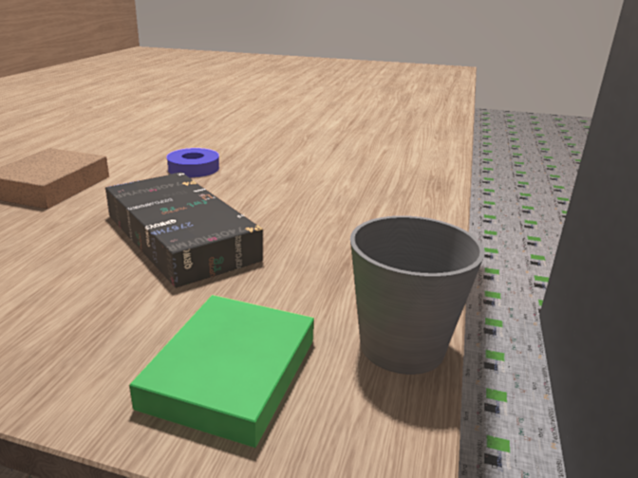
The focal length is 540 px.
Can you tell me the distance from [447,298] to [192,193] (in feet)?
1.066

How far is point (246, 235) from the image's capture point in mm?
499

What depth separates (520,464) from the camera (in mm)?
1331

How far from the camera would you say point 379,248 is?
1.361ft

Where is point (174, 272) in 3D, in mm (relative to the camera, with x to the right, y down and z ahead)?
(-126, 29, 466)

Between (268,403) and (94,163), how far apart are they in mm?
474

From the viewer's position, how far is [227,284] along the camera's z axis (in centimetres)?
48.3

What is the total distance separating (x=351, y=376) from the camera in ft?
1.254

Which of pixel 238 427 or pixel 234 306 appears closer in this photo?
pixel 238 427

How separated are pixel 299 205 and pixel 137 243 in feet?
0.660

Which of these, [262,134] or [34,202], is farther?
[262,134]

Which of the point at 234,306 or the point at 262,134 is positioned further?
the point at 262,134

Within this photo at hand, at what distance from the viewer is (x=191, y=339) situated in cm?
37.6

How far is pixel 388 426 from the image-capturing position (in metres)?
0.343

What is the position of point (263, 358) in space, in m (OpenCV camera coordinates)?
(-0.037, 0.080, 0.361)

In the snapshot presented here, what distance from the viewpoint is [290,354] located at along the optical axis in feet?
1.202

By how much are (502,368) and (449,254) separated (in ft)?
4.489

